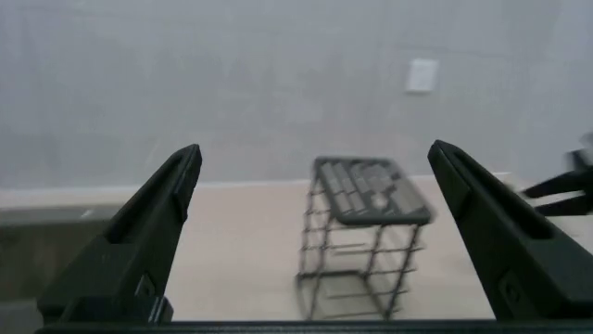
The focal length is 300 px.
1. quick q: the spot at (335, 60) under 100 cm from the cam? (Y/N)
Y
2. What's the distance from my viewpoint to the rack at (372, 189)? (Unit: centimeters) Just the number.
36.9
3. Determine whether the spot at (490, 258) or the spot at (432, 293) is closer to the camera.
spot at (490, 258)
4. Which is the closer of the two, the spot at (366, 178) or the spot at (208, 151)?
spot at (366, 178)
5. distance from camera to the spot at (318, 88)? (Unit: centimeters) Just the number.
81.3
6. What's the range from the camera to the spot at (395, 86)? (Unit: centimeters) Just the number.
88.2
